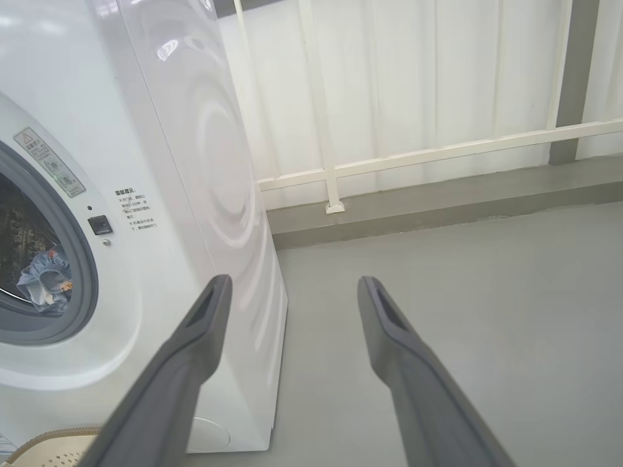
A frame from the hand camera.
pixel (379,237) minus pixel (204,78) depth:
28.0 in
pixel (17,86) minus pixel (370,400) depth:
-13.1 in
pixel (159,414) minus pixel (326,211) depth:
-49.1 in
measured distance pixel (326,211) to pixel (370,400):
32.1 in
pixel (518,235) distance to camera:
42.1 in
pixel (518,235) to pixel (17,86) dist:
48.6 in
